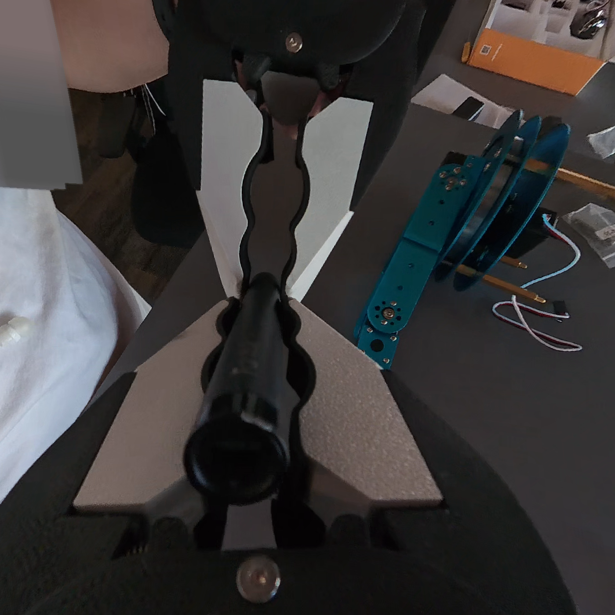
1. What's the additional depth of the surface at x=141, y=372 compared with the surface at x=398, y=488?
Depth difference is 0.9 inches.
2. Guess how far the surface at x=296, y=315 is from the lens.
It's about 4.7 inches away.
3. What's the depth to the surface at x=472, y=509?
Around 2.5 inches.
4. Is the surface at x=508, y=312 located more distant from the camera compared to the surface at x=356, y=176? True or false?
True
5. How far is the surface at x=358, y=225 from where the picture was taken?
It's roughly 13.5 inches from the lens.
